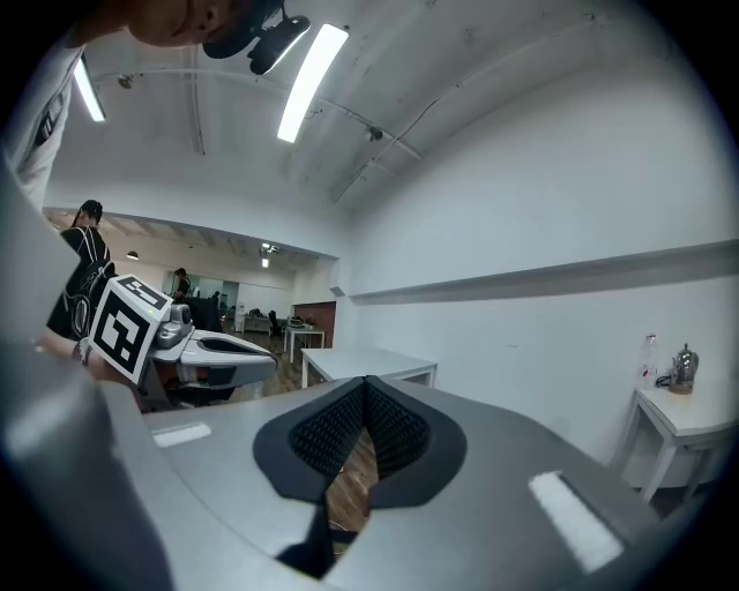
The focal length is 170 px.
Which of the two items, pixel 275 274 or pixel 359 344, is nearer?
pixel 359 344

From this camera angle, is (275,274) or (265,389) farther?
(275,274)

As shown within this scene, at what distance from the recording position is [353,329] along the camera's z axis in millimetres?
2961

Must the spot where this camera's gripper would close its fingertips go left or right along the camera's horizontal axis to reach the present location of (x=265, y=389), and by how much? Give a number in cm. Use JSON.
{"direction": "left", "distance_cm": 150.9}

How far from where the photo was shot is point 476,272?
118.4cm

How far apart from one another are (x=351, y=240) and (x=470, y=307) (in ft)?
7.78

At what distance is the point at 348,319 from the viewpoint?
9.789 feet

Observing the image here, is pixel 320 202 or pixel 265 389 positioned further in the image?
pixel 320 202

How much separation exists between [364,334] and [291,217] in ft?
7.30

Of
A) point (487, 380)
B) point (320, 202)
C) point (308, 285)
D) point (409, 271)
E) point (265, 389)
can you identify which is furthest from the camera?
point (308, 285)

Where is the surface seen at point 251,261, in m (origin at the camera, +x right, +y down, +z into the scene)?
(-4.414, -1.147, 5.730)

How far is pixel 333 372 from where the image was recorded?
1.15 metres

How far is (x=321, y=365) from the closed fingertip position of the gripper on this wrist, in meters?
1.35

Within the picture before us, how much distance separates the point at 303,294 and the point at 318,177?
4.13 metres

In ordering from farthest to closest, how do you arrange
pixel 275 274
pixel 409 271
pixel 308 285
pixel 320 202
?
pixel 275 274 > pixel 308 285 > pixel 320 202 > pixel 409 271

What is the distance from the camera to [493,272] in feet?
3.52

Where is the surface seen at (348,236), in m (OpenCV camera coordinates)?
(-0.398, -1.054, 3.165)

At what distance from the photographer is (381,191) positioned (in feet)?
8.06

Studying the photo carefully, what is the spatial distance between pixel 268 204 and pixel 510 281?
10.601ft

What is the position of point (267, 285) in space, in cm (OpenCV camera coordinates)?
(-383.2, -24.1, 599.3)

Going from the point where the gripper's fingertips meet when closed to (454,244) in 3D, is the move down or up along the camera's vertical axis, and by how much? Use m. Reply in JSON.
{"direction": "up", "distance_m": 0.462}

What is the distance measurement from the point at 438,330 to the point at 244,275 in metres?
6.70

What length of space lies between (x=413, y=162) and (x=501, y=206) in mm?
1403

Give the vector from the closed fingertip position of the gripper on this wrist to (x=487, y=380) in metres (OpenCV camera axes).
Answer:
(0.917, 0.626, 0.995)

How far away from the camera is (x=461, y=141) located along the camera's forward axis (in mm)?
1315

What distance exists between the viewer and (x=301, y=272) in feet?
20.90

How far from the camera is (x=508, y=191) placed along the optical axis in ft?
3.20
